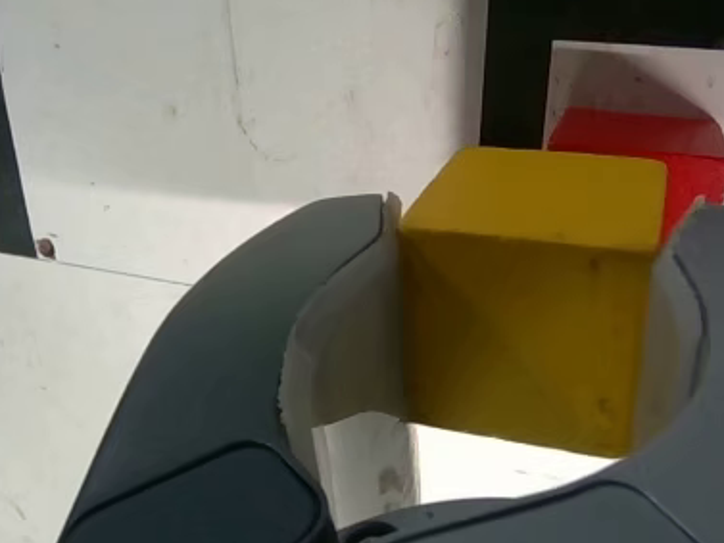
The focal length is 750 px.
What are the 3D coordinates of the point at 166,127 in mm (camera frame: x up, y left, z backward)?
(48, 65, -253)

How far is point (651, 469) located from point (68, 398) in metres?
0.30

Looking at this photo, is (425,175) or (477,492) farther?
(477,492)

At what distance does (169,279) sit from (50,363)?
79 mm

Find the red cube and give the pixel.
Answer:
(646, 146)

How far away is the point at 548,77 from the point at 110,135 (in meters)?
0.15

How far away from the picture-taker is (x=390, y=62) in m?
0.22

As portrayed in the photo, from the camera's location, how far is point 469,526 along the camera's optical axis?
62mm

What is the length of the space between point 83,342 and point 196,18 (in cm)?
14.2

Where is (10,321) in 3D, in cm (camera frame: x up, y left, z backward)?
(-2.1, 14.5, -31.5)

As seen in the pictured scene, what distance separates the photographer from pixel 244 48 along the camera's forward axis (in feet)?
0.76

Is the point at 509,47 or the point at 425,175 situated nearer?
the point at 509,47

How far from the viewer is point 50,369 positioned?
318 millimetres

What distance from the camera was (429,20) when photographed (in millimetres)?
210

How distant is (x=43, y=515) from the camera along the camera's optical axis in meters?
0.36

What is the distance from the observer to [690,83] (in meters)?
0.19

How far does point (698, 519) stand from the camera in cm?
5.9

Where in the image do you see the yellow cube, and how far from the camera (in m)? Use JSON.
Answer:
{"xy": [529, 292], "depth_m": 0.108}

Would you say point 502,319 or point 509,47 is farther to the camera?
point 509,47
